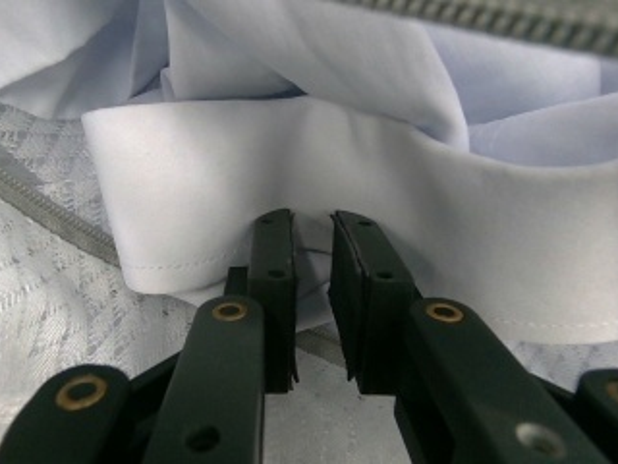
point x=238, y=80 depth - 96 mm
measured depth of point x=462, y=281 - 92 mm
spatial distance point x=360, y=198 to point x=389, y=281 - 30 mm
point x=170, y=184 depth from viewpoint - 110 mm
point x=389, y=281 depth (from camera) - 72 mm
